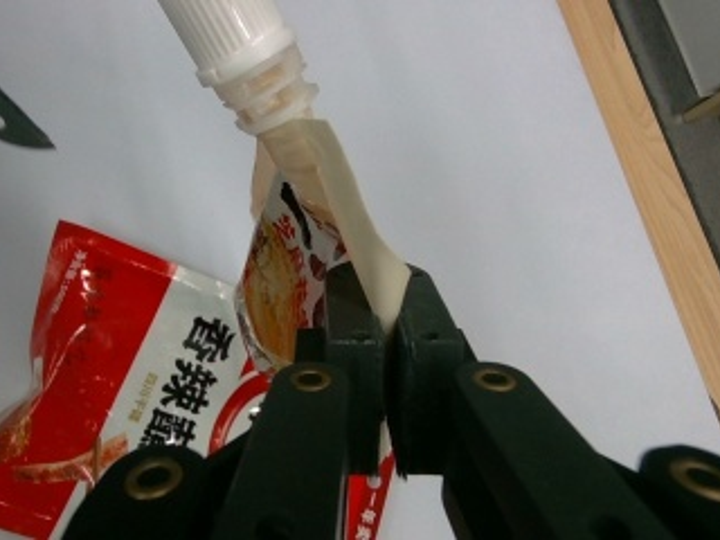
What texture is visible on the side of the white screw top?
It has fine vertical ridges running along its side.

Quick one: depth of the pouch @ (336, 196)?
87 mm

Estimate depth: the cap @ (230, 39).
73 mm

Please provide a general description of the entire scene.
A dark gripper holds a spouted pouch with a white top above a pale surface. A red and white packet bearing Chinese characters lies to the left, and a dark pointed object is partly visible at the left edge. A wooden edge runs along the right side of the view.

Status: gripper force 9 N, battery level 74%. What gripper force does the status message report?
9 N

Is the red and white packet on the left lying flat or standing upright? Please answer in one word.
Flat

